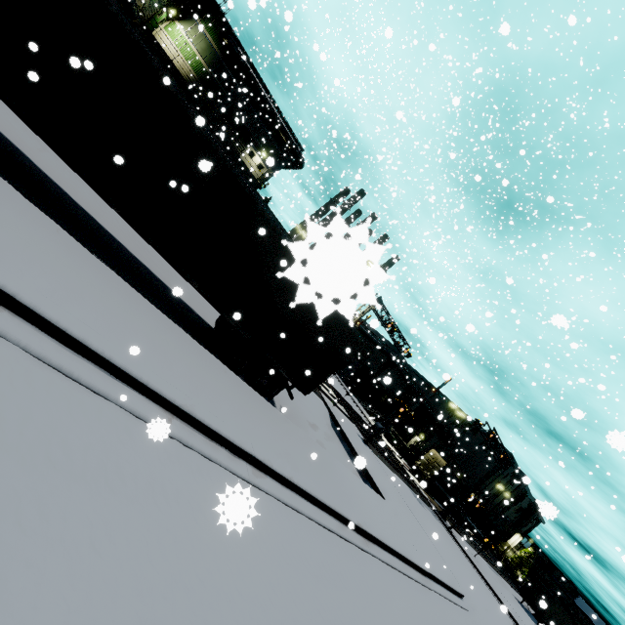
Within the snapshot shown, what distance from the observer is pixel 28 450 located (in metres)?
2.87

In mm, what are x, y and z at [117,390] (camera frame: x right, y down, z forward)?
(-2701, 1076, 4332)

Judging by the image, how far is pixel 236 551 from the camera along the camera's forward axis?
4.22 m

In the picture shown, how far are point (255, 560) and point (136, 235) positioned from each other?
35.2 ft

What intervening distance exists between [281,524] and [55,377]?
4389 millimetres

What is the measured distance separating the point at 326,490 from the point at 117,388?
600 cm

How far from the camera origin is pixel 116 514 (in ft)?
10.3

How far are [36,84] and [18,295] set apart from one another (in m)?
4.97

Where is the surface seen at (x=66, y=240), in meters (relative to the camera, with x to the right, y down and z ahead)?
(-4.49, -1.31, 5.71)

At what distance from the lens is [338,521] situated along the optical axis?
7801 millimetres

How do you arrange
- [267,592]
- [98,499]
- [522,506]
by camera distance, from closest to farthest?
[98,499], [267,592], [522,506]

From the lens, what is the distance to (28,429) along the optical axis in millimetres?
3006

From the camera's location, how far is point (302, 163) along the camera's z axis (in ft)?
122

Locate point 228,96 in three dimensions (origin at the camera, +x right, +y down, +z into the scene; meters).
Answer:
(-8.84, -22.65, 32.72)

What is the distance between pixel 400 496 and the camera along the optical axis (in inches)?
710

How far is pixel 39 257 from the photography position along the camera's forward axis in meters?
4.62

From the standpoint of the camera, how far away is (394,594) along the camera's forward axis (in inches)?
306

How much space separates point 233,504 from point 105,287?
237 inches

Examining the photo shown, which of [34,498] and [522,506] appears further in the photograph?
[522,506]

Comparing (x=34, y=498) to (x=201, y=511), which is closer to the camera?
(x=34, y=498)

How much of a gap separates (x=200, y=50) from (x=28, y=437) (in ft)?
130

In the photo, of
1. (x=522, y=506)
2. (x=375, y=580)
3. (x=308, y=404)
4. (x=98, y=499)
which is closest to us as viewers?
(x=98, y=499)

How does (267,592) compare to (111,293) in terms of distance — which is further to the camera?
(111,293)
